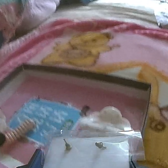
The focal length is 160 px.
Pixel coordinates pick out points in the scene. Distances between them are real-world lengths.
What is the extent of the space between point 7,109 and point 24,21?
0.465 m

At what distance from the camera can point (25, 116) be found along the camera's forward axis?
26.5 centimetres

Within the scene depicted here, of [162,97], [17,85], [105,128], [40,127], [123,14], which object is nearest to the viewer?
[105,128]

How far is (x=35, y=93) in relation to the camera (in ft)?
1.040

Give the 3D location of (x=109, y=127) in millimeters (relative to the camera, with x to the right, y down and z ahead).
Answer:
(34, 56, 196)

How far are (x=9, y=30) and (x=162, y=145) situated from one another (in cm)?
56.6

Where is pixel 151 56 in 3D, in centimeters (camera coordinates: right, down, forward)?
(17.6, -8.0, 38.1)

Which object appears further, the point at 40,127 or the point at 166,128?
the point at 40,127

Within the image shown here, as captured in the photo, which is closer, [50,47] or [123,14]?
[50,47]

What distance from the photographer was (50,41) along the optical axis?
536 mm

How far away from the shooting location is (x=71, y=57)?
0.413 metres

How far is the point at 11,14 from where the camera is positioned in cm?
48.6

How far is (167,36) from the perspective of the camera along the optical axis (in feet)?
1.496

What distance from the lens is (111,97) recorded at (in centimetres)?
27.6

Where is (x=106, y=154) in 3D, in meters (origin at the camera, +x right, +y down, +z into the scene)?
(0.017, 0.052, 0.107)

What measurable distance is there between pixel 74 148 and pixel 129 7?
40.13 inches

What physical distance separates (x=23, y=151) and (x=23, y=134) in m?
0.030

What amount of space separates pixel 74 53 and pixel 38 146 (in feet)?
0.952

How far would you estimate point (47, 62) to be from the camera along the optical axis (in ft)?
1.360

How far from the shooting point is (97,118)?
0.210 m

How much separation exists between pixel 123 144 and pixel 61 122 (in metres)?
0.148

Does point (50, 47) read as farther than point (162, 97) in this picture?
Yes

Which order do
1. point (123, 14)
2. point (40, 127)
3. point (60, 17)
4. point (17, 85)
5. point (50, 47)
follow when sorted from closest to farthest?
1. point (40, 127)
2. point (17, 85)
3. point (50, 47)
4. point (123, 14)
5. point (60, 17)
